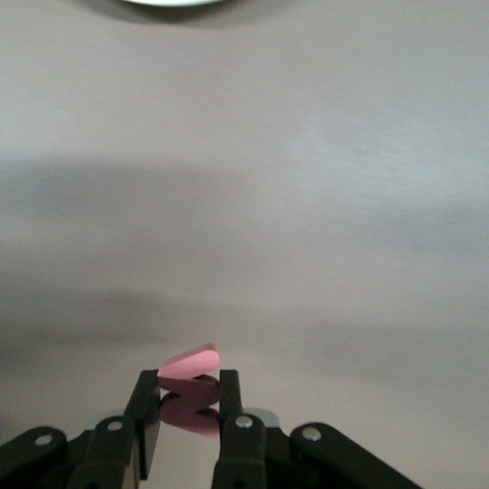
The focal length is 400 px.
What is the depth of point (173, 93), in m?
0.223
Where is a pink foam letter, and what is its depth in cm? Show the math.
Location: (188, 368)
Edges: (158, 376), (219, 354)
Apparent size = sqrt((219 - 158)^2 + (376 - 354)^2) = 65 px
Physical size ≈ 2.4 cm
Depth = focal length * physical size / apparent size = 400 * 2.4 / 65 = 14.8 cm
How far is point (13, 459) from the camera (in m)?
0.100
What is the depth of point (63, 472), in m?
0.104
